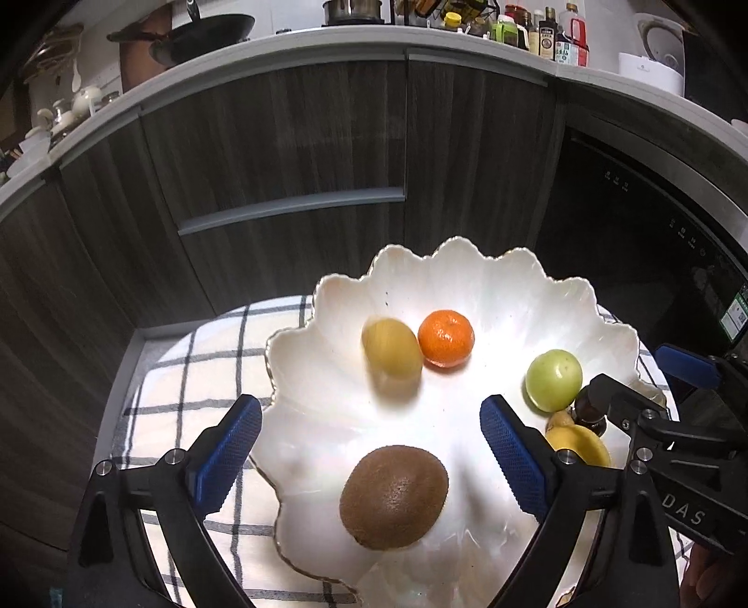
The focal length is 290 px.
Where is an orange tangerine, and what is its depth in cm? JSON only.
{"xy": [446, 338], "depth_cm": 21.0}
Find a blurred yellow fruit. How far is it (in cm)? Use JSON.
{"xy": [391, 353], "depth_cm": 17.9}
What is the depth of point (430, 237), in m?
0.74
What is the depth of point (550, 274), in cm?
70.3
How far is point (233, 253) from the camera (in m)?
0.69
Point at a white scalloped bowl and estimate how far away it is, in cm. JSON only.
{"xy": [467, 276], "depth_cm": 25.0}
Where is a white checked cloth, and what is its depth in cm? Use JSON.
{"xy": [186, 374], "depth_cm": 23.9}
